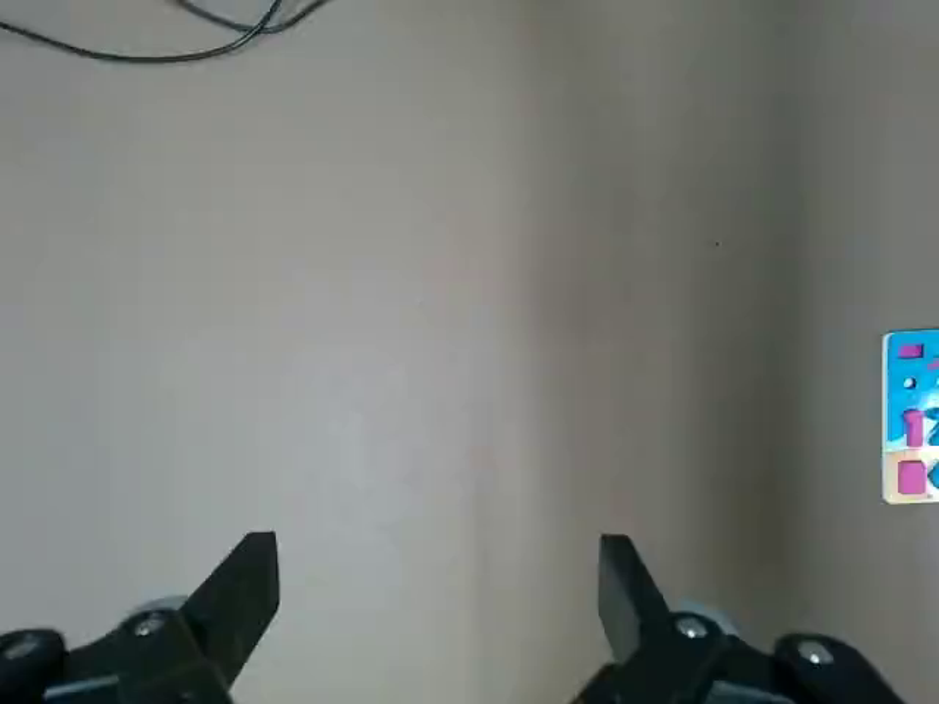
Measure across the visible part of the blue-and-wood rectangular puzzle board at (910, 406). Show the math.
Actual span ≈ 17.7 cm
Edge pixels: (910, 330), (910, 502)
Span in pixels = 502 - 330 = 172 px
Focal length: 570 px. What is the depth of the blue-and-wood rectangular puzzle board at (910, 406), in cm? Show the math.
Distance = focal length × actual span / span in pixels = 570 × 17.7 / 172 = 58.7 cm
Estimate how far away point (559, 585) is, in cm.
59.5
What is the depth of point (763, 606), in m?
0.59
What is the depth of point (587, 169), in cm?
55.9
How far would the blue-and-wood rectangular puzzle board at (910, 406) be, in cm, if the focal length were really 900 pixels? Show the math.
Distance = focal length × actual span / span in pixels = 900 × 17.7 / 172 = 92.6 cm
